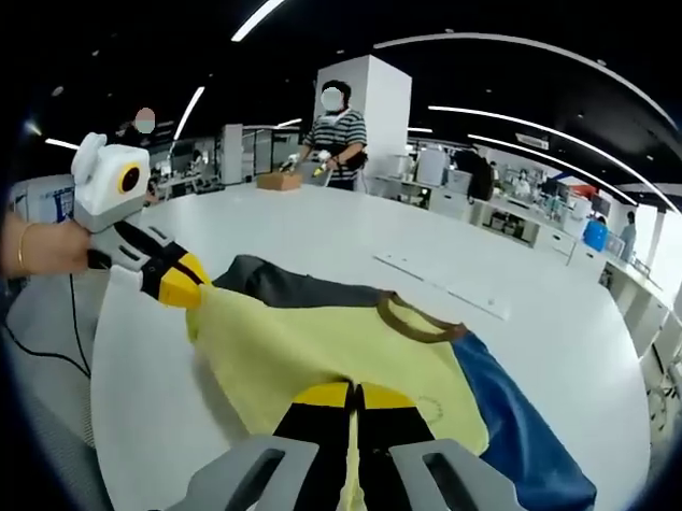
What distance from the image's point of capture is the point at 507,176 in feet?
13.831

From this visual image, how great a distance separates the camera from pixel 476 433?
5.20 inches

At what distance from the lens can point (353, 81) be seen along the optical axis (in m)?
2.428

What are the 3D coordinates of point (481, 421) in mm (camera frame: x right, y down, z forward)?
(134, 156, 144)

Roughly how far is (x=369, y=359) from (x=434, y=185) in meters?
2.386

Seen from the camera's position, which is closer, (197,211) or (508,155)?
(197,211)

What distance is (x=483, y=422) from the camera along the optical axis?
142 mm

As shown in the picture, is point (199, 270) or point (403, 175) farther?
point (403, 175)

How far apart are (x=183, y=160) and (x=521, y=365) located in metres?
6.479

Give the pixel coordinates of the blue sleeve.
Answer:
(524,427)

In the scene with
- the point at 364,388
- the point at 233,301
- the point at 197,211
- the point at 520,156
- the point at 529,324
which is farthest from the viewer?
the point at 520,156

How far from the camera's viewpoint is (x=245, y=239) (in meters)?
0.564

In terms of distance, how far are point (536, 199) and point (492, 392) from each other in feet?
18.316

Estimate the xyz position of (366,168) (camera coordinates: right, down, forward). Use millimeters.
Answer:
(316, -1131, 2790)

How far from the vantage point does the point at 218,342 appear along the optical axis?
13.8 cm

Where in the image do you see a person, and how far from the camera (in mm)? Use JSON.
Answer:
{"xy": [332, 137], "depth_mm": 1560}

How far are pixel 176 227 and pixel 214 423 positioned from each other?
2.545 feet

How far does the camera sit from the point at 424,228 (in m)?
0.706

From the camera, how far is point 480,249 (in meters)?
0.583
